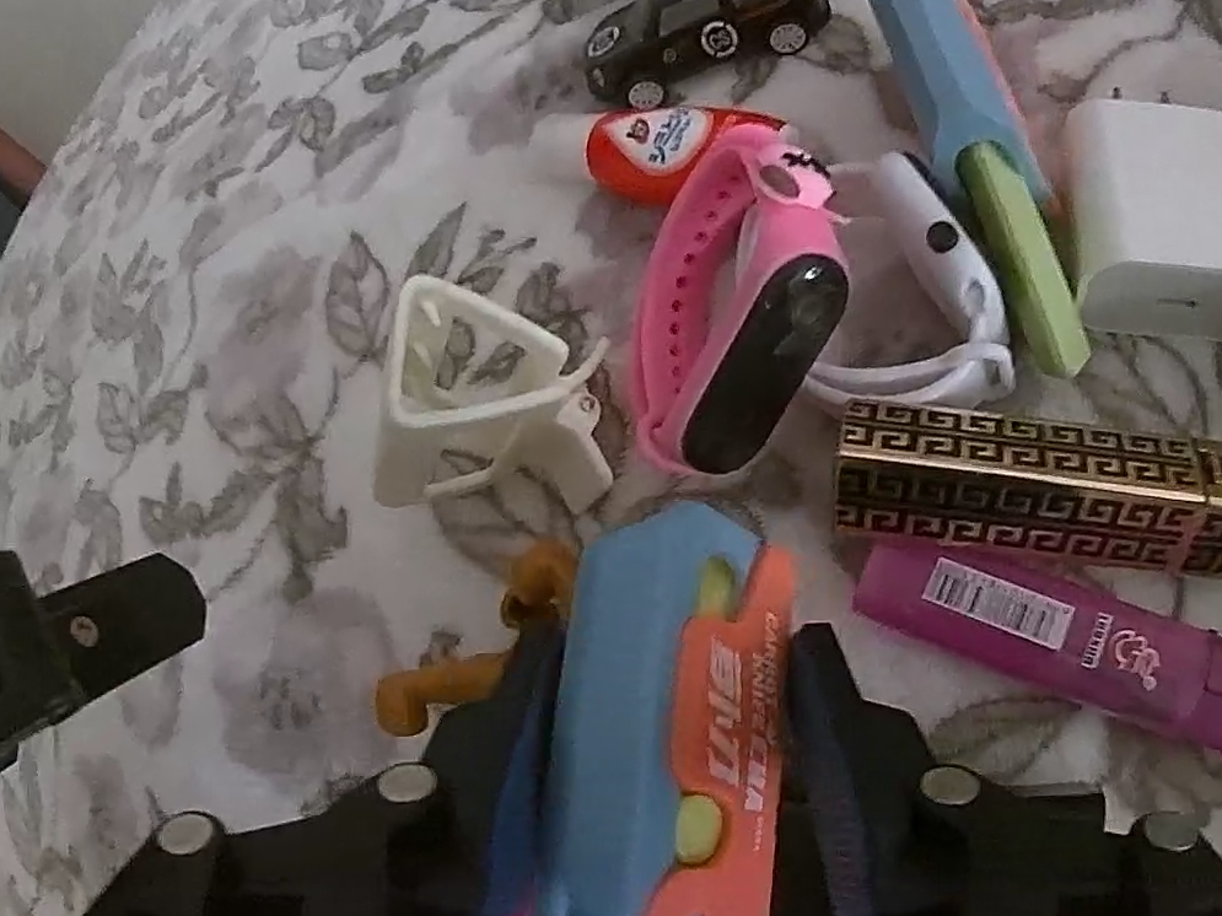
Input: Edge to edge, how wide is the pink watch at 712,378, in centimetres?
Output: Around 6.3 centimetres
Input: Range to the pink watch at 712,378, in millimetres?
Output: Around 127 millimetres
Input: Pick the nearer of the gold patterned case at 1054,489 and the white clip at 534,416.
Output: The gold patterned case
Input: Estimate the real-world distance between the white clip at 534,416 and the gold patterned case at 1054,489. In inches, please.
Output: Around 3.7 inches
